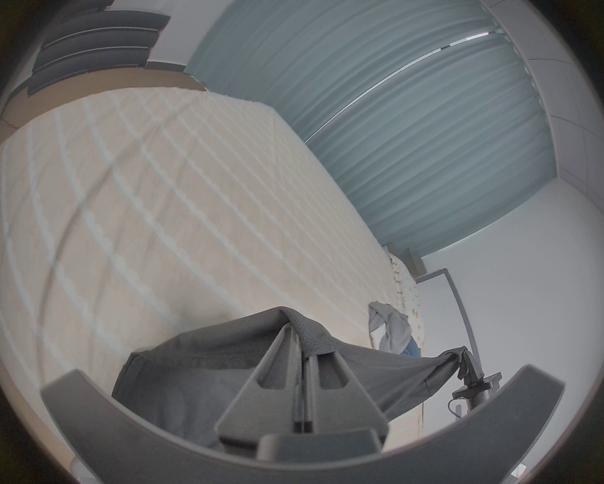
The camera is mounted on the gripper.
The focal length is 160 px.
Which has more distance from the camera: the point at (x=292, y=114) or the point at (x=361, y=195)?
the point at (x=361, y=195)
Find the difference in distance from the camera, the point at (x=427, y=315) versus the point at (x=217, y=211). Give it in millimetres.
about 795 millimeters
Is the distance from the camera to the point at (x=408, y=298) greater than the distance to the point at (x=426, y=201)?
no
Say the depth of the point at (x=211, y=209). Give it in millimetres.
about 290 millimeters
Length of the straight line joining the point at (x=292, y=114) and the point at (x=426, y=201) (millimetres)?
about 1396 millimeters
